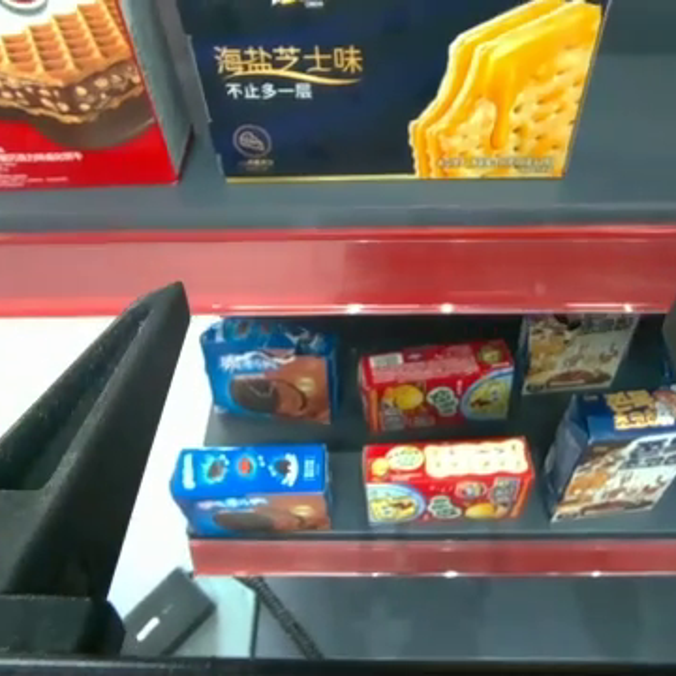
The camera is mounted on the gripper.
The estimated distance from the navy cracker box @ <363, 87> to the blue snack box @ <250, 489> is 37.0 cm.
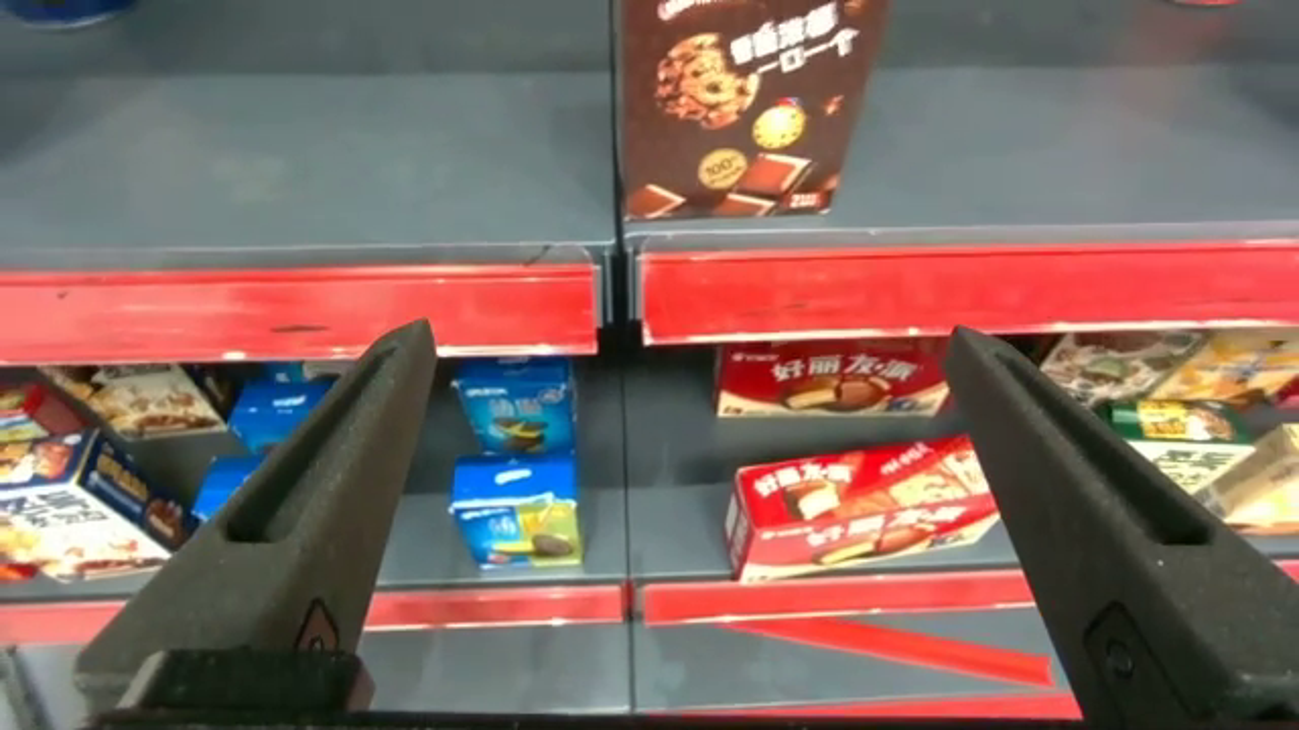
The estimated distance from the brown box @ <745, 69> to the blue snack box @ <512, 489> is 37.2 cm.
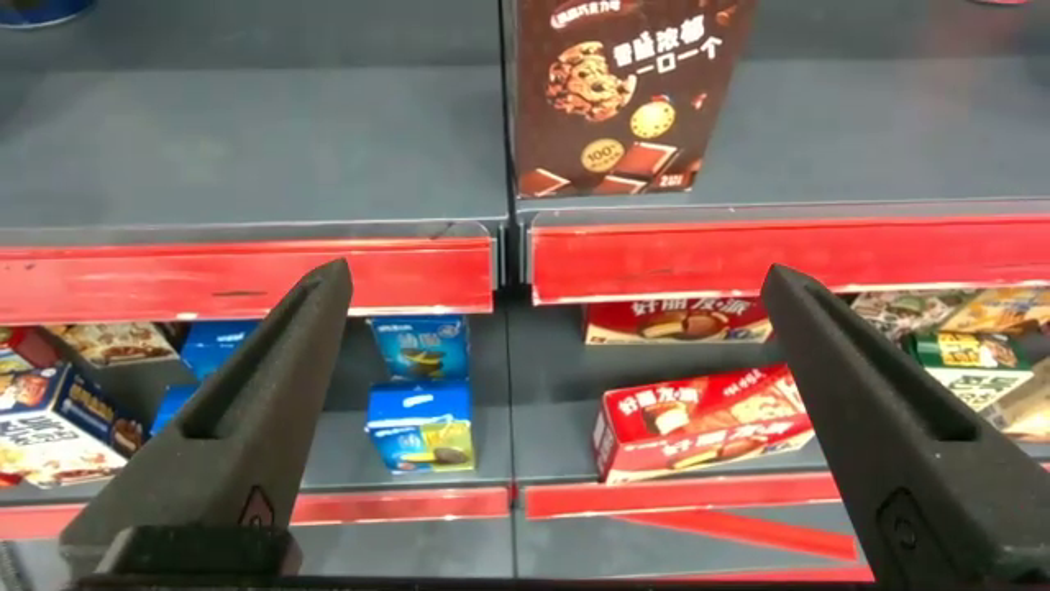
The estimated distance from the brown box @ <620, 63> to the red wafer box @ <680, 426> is 37.9 cm.
